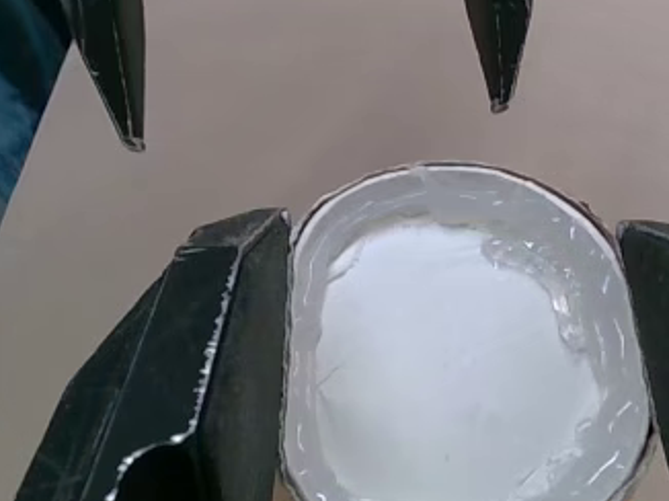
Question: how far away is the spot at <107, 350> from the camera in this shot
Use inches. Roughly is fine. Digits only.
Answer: 3

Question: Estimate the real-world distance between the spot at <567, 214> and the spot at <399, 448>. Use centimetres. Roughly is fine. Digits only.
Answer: 4

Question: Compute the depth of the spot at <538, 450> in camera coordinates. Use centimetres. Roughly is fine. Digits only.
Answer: 10

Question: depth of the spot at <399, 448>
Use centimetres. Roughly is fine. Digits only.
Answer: 10

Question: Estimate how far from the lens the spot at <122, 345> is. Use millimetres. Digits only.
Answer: 71

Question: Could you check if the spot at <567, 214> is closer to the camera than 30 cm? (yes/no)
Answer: Yes

